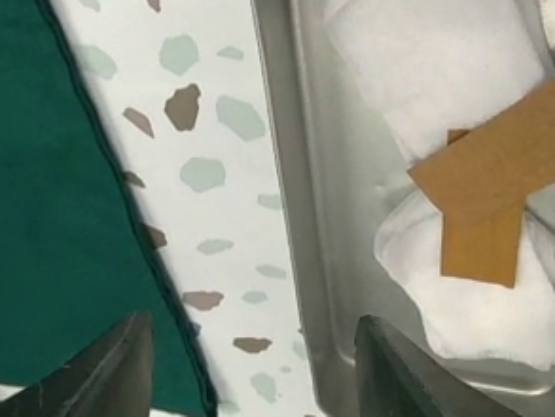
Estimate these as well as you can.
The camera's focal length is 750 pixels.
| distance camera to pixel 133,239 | 11.6 inches |
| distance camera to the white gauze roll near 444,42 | 7.7 inches |
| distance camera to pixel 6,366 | 15.8 inches |
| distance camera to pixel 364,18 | 7.7 inches |
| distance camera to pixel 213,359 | 13.4 inches |
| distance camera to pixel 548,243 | 9.2 inches |
